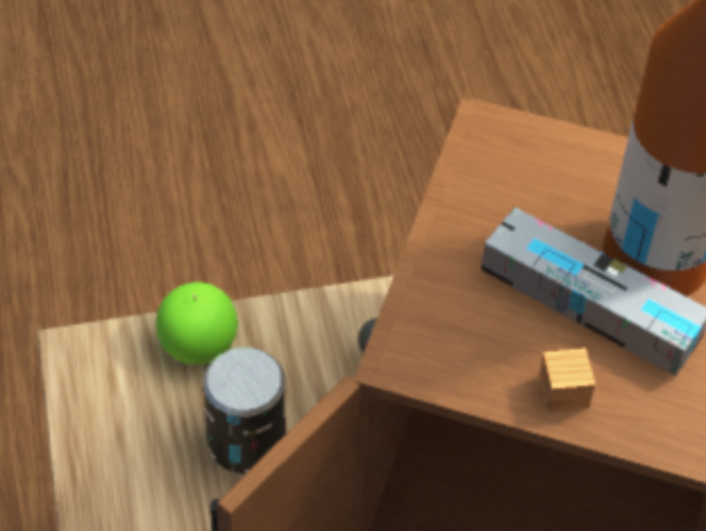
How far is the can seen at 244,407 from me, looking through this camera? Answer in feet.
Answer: About 4.8 feet from the camera.
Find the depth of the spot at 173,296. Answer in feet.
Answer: Close to 5.2 feet.
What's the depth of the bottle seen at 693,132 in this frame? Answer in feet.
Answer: Somewhere near 3.8 feet.
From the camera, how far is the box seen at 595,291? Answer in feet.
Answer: Around 4.2 feet.
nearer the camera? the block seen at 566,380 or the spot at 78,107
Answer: The closer one is the block seen at 566,380.
